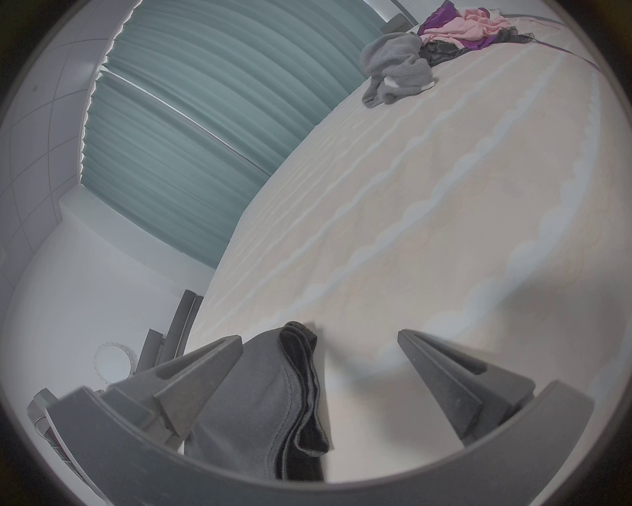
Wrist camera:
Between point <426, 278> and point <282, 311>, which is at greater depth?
point <282, 311>
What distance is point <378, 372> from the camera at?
approximately 0.081 m
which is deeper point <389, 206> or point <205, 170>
point <205, 170>
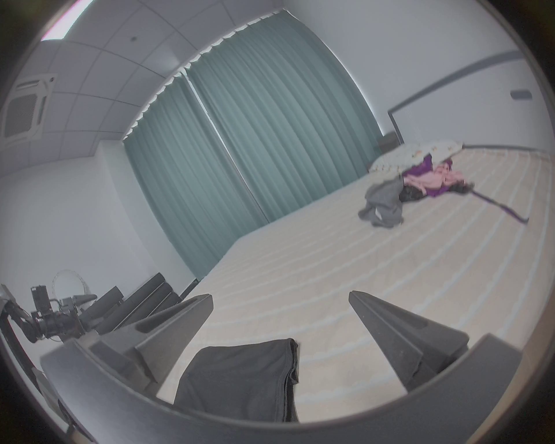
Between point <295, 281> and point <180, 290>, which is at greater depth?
point <180, 290>
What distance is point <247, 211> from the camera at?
approximately 1.818 m
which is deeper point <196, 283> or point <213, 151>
point <196, 283>
